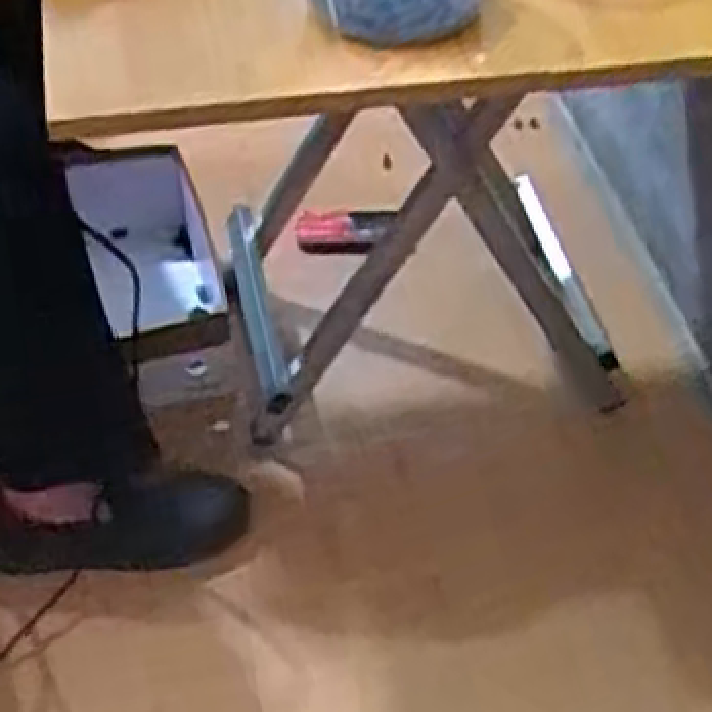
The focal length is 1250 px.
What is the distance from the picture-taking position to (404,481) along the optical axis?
4.158ft

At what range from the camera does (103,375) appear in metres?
1.14

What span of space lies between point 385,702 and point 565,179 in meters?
0.79

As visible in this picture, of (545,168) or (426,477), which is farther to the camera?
(545,168)

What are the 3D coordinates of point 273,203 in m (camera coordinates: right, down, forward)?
(-0.095, -0.175, 1.445)

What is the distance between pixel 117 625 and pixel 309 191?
559 millimetres

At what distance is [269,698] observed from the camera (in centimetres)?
108.5

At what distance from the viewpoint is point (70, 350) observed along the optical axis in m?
1.12

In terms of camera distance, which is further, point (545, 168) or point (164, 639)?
point (545, 168)

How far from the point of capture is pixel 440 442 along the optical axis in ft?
4.27

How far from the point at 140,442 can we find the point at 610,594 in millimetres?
463

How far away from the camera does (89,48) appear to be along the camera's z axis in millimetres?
1045

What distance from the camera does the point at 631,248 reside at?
1.64 metres

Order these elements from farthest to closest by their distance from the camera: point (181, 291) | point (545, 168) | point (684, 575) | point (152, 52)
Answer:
point (545, 168) → point (181, 291) → point (684, 575) → point (152, 52)

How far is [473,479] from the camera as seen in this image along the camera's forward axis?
4.153 ft

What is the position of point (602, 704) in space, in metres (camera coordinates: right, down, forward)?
(0.218, 0.308, 1.090)

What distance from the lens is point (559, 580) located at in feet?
3.88

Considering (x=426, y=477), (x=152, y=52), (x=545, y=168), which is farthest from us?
(x=545, y=168)

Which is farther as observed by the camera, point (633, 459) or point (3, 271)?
point (633, 459)

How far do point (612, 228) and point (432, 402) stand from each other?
461mm

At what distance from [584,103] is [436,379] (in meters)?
0.43

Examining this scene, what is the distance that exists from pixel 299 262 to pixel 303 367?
31.0 centimetres

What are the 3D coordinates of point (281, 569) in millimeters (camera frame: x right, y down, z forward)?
(-71, 203, 1181)
